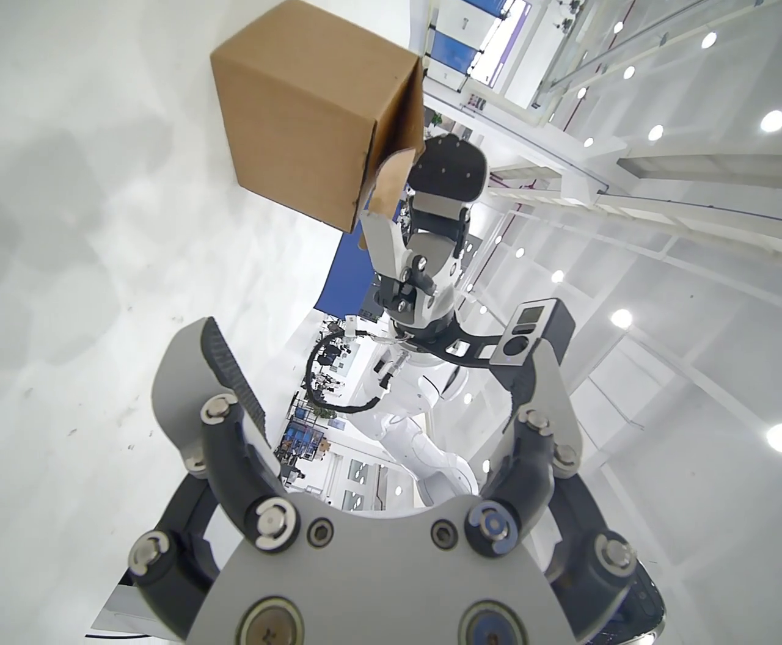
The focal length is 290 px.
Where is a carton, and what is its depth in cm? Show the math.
Pixel: (300, 117)
Edge pixels: (211, 67), (414, 157)
Apparent size = √((414 − 211)² + (157 − 67)²) = 222 px
Real size ≈ 10.7 cm
Distance from the camera = focal length × real size / apparent size = 290 × 10.7 / 222 = 14.0 cm
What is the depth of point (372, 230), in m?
0.182
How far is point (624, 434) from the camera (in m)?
6.764
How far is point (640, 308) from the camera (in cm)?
760.7
